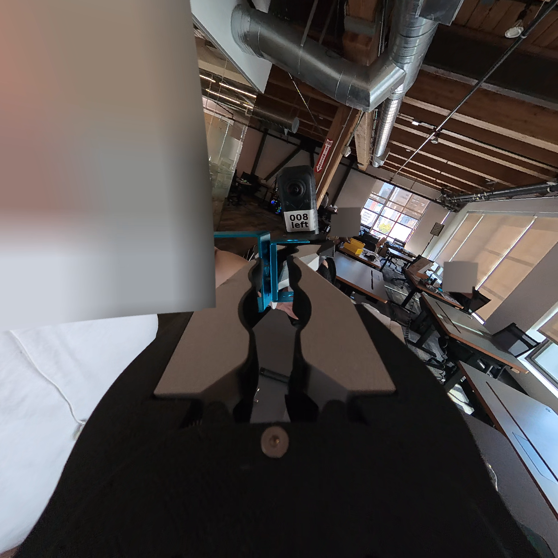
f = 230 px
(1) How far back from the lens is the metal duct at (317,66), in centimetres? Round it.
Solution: 239
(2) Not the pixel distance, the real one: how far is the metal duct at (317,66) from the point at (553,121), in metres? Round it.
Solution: 3.30
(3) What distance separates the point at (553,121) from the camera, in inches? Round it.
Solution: 122
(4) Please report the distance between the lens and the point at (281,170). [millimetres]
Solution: 271
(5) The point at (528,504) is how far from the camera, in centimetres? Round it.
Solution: 49
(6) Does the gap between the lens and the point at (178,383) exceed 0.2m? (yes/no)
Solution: no
